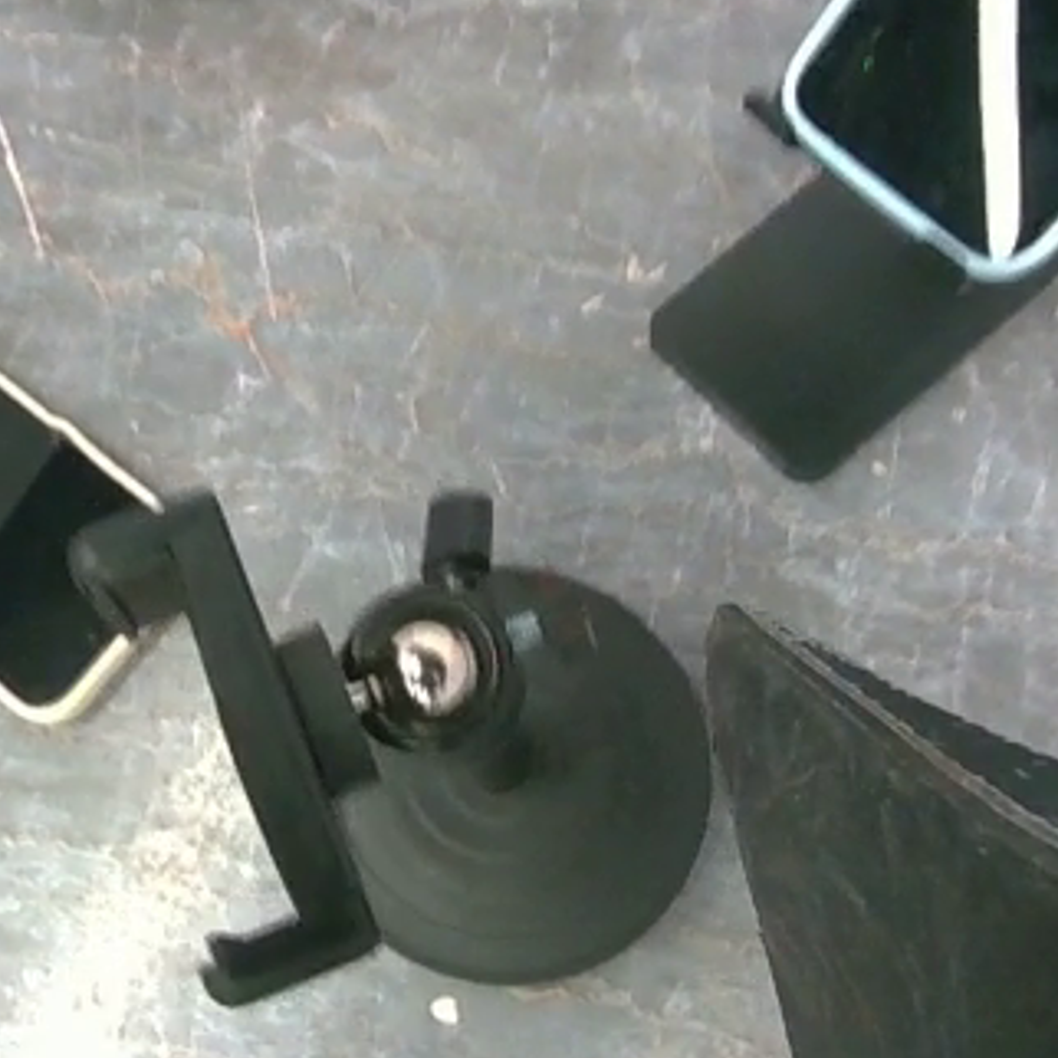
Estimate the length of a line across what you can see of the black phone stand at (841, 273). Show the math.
Physical size ≈ 7.1 cm
Opposite edges: (782, 204), (934, 381)
Size in the image = √((934 - 782)² + (381 - 204)²) = 233 px
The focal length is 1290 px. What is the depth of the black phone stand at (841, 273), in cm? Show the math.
Depth = focal length · physical size / size in the image = 1290 · 7.1 / 233 = 39.3 cm
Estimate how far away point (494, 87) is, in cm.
43.7
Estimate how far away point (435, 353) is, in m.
0.41
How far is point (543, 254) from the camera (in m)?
0.41
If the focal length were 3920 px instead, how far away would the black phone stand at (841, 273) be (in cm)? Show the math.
Depth = focal length · physical size / size in the image = 3920 · 7.1 / 233 = 119.5 cm
